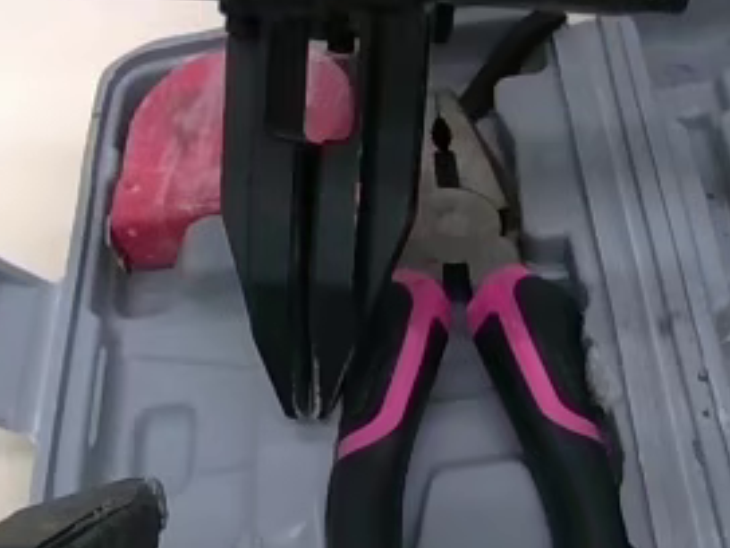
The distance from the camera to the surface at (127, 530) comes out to 9 cm.
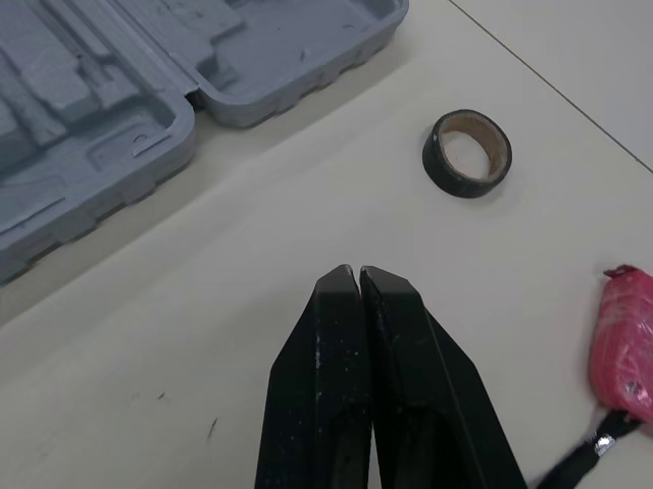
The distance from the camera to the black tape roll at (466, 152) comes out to 20 cm.
